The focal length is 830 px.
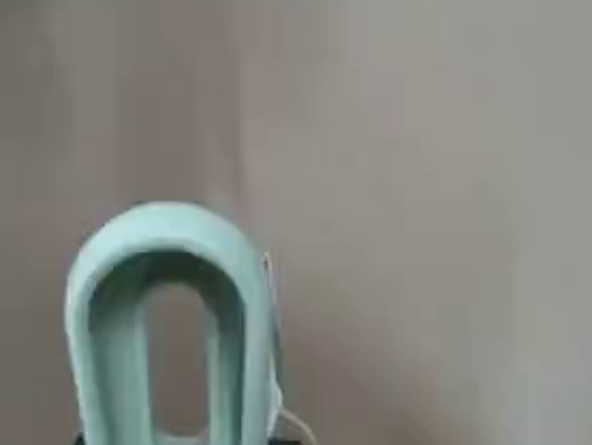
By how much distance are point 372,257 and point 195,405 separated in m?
0.086

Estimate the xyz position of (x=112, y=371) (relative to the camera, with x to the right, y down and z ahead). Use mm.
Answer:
(-32, 26, 142)

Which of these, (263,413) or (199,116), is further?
(199,116)

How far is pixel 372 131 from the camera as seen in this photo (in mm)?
301

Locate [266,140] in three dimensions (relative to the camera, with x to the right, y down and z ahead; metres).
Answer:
(-0.011, -0.030, 0.302)

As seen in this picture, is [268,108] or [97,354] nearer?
[97,354]

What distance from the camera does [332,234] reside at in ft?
1.010

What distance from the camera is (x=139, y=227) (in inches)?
5.12

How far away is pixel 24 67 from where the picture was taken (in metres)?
0.300

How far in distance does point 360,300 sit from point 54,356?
12.0 centimetres

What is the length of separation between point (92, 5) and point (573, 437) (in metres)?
0.240

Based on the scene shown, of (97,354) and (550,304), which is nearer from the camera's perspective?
(97,354)

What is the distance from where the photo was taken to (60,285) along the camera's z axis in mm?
313

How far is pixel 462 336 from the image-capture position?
313 mm

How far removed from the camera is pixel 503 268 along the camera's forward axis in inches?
12.16

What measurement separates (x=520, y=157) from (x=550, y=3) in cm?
5.4

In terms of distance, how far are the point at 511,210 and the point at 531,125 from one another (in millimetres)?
31

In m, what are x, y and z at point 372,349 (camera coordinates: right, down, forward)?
(0.028, 0.048, 0.315)

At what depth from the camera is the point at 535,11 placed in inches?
11.55

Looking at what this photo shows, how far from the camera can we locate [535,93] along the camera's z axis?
0.978 ft

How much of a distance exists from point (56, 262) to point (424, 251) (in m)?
0.138
